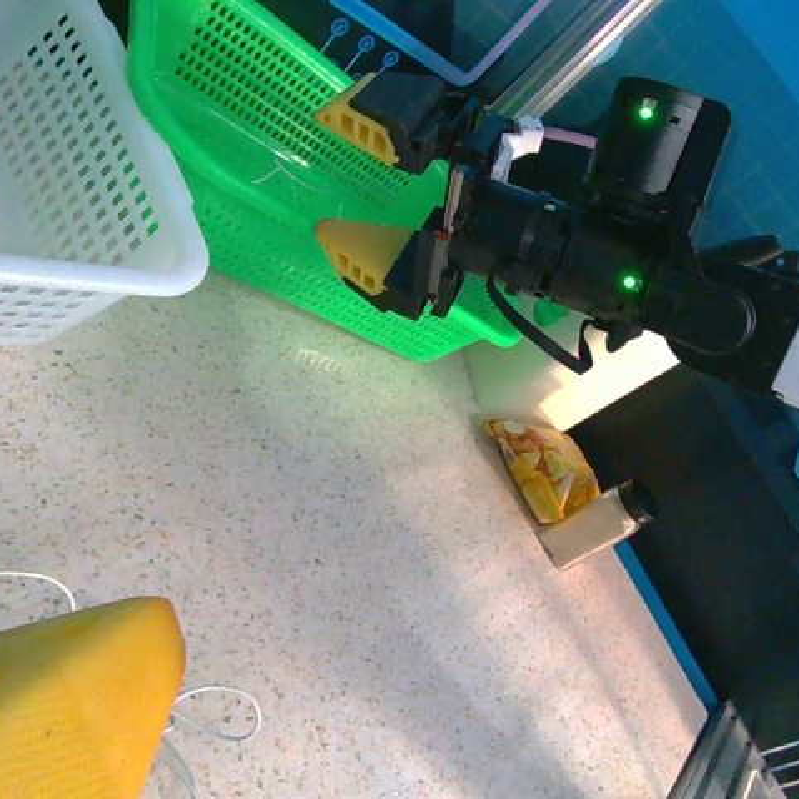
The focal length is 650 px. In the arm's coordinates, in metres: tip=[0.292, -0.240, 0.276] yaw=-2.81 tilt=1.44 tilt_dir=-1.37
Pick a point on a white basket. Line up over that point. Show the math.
White basket: at (75, 200)
Where the gripper would land: left of the image
Error right in the image ~ -0.131 m (measured in the arm's xy plane; from this camera angle, the point appears right of the landing spot)
Error up in the image ~ 0.293 m
Image right, in the arm's axes = (cos(yaw), sin(yaw)) = (cos(-2.81), sin(-2.81)) = (-0.946, -0.326)
Image up, in the arm's axes = (-sin(yaw), cos(yaw)) = (0.326, -0.946)
Move = error right * image right + error up * image up = -0.131 * (-0.946, -0.326) + 0.293 * (0.326, -0.946) = (0.219, -0.234) m
New position = tip + move = (0.292, -0.240) + (0.219, -0.234) = (0.511, -0.474) m
Length of the move = sqrt(0.219**2 + (-0.234)**2) = 0.320 m
Lined up already (within 0.02 m)? 0.320 >= 0.02, so no
